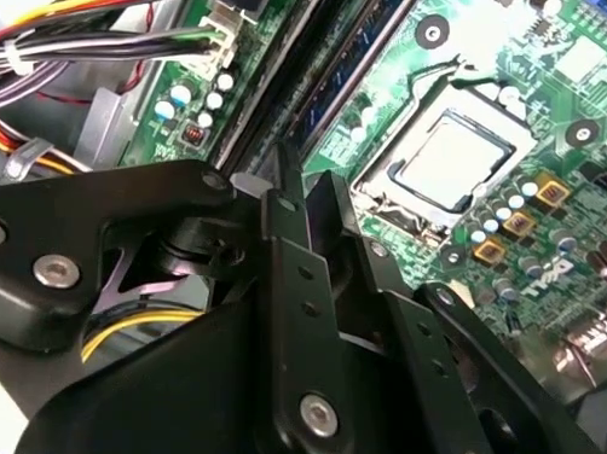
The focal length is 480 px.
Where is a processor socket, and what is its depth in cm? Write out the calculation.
Pixel: (456, 141)
Opposite edges: (410, 218), (494, 85)
Apparent size = sqrt((494 - 410)**2 + (218 - 85)**2) = 157 px
Physical size ~ 6.3 cm
Depth = focal length * physical size / apparent size = 480 * 6.3 / 157 = 19.3 cm
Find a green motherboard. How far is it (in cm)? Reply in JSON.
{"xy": [535, 87], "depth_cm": 17.9}
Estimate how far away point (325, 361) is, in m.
0.074
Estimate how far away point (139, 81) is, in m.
0.200
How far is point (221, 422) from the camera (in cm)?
6.5
